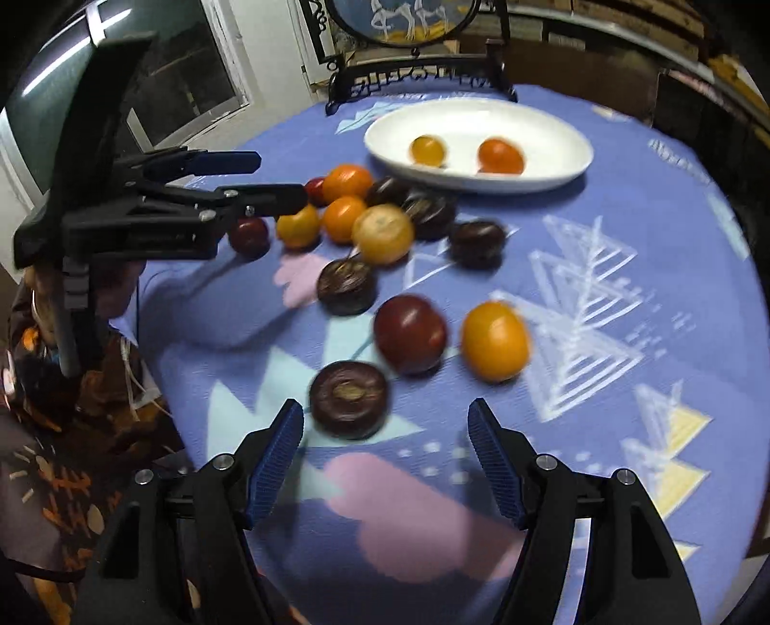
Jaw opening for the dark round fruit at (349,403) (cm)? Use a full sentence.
The dark round fruit at (349,403) measures 3.9 centimetres across.
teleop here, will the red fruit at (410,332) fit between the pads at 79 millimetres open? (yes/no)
Yes.
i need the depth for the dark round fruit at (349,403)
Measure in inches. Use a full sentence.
In camera coordinates, the dark round fruit at (349,403) has a depth of 5.2 inches.
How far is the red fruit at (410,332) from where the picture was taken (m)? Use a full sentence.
In this image, the depth of the red fruit at (410,332) is roughly 0.135 metres.
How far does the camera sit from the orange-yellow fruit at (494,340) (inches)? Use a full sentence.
The distance between the lens and the orange-yellow fruit at (494,340) is 5.2 inches.
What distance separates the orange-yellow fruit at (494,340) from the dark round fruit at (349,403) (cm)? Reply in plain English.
Straight-line distance, the orange-yellow fruit at (494,340) to the dark round fruit at (349,403): 7.3 centimetres.
